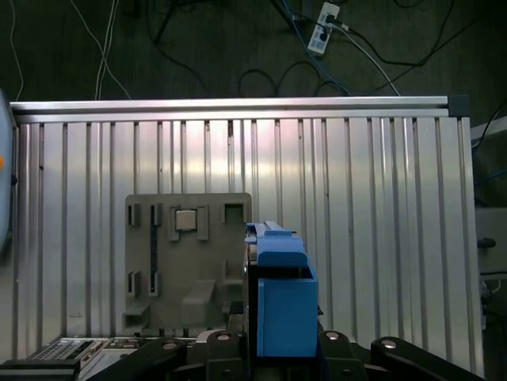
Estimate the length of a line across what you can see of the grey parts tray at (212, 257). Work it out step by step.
Real size ≈ 22.9 cm
Opposite edges: (182, 333), (189, 193)
Size in pixels = √((189 − 182)² + (333 − 193)²) = 140 px
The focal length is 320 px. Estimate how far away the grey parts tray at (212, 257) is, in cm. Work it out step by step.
Distance = focal length × real size / size in pixels = 320 × 22.9 / 140 = 52.3 cm
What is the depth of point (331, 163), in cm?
53.6
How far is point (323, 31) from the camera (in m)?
1.399
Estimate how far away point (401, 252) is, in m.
0.530
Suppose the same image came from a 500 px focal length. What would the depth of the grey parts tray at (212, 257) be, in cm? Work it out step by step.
Distance = focal length × real size / size in pixels = 500 × 22.9 / 140 = 81.8 cm
